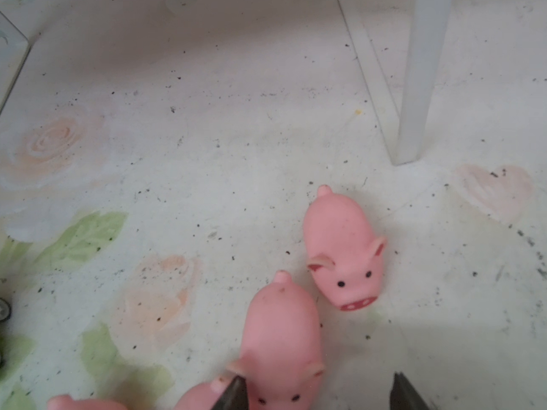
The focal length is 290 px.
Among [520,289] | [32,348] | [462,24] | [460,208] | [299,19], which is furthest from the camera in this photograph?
[299,19]

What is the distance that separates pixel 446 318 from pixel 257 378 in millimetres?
80

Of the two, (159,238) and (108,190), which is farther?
(108,190)

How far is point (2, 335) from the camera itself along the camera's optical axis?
0.532ft

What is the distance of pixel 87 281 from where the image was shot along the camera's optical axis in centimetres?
16.5

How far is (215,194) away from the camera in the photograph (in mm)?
171

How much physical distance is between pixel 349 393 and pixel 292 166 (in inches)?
4.35

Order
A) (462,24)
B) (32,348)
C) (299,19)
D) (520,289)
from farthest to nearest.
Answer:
(299,19) > (462,24) > (32,348) > (520,289)

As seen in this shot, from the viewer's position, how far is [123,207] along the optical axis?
0.602 feet

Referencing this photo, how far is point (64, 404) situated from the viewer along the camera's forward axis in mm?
114

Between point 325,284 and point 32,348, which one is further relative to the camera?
point 32,348

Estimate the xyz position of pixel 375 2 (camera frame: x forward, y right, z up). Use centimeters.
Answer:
(22.2, 8.1, 14.6)

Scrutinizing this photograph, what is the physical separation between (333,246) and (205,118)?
134 millimetres

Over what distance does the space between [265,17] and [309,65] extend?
0.233 ft

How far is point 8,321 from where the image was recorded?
0.542ft

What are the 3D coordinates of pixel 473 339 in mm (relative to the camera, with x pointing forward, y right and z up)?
(101, 82, -51)

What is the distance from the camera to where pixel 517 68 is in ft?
0.522

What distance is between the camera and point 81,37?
29.5 cm

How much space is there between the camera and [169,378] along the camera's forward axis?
0.128 m

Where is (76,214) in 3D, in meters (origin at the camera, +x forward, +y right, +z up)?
(0.190, -0.114, -0.006)

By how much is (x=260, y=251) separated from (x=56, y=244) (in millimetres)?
120

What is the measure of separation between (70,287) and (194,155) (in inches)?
3.67

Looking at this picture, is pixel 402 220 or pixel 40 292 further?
pixel 40 292
